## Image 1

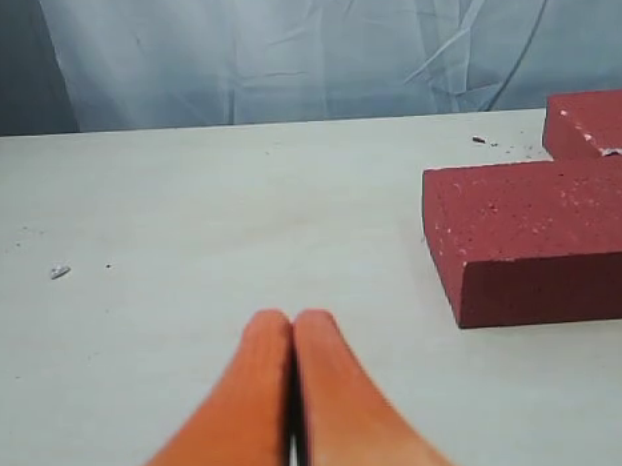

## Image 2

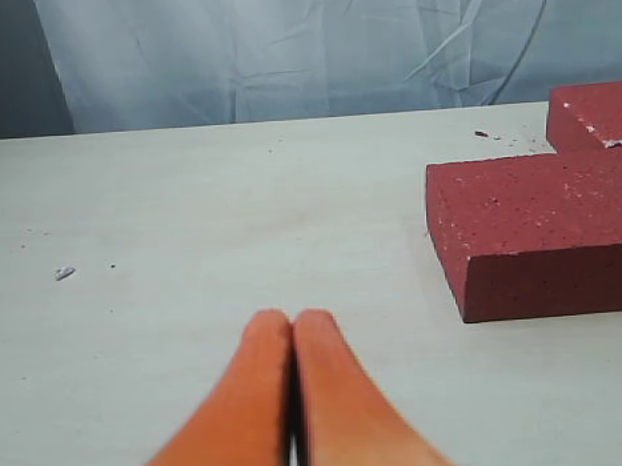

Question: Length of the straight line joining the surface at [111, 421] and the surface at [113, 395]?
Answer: 1.9 centimetres

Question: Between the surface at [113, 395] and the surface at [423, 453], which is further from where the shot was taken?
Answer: the surface at [113, 395]

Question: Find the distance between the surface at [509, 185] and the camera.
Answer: 44.8 centimetres

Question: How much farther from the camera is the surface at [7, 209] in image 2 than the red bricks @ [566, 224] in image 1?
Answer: 15.8 centimetres

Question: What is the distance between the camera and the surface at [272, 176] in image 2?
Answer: 59.0 centimetres

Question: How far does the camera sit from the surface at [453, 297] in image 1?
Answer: 41.5 centimetres

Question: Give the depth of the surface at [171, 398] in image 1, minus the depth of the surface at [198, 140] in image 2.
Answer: -29.6 centimetres

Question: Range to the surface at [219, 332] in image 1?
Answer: 41.8 centimetres

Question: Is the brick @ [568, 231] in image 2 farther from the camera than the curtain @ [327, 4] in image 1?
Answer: no

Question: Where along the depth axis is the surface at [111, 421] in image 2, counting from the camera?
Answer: 36.3 centimetres

